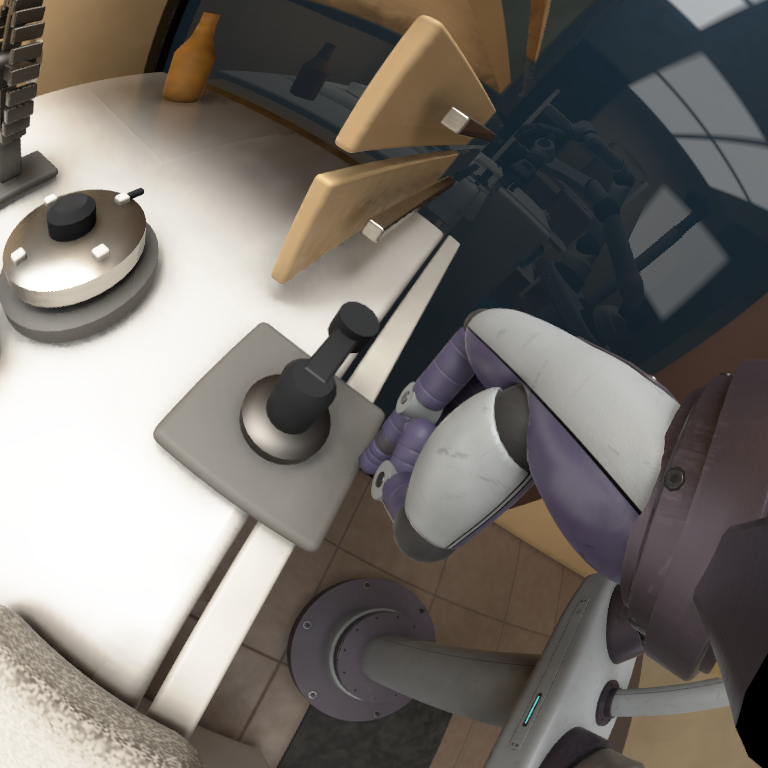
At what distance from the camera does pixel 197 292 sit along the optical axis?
20.7cm

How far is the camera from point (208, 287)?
0.214m

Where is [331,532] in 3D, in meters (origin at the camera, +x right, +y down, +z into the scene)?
(-0.178, 0.504, 1.027)

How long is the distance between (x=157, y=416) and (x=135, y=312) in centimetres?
7.8

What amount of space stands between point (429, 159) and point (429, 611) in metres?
1.344

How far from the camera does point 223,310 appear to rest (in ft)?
0.697

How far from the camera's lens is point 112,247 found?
138mm

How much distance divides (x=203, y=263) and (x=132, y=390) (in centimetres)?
12.1

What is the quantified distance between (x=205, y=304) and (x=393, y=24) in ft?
1.629

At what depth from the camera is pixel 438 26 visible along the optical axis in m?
0.085

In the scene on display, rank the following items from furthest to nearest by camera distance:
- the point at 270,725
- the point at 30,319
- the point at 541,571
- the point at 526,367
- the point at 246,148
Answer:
the point at 541,571 → the point at 270,725 → the point at 246,148 → the point at 30,319 → the point at 526,367

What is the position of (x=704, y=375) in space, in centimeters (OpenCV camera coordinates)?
(87.4, -2.3, 59.1)

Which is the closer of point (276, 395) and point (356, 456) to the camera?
point (276, 395)

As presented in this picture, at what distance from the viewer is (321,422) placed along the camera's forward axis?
7.12 inches

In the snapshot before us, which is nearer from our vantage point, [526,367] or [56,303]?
[526,367]

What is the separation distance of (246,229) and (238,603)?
0.294 meters

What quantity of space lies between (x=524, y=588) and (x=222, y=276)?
175.4 centimetres

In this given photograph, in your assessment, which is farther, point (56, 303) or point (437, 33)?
point (56, 303)

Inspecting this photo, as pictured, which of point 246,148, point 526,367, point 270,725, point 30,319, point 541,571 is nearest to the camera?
point 526,367

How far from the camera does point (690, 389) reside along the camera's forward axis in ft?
2.085

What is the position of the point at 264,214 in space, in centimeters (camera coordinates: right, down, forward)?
(-12.1, -17.2, 28.8)

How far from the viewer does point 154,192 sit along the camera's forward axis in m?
0.224

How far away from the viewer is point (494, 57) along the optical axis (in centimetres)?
20.0
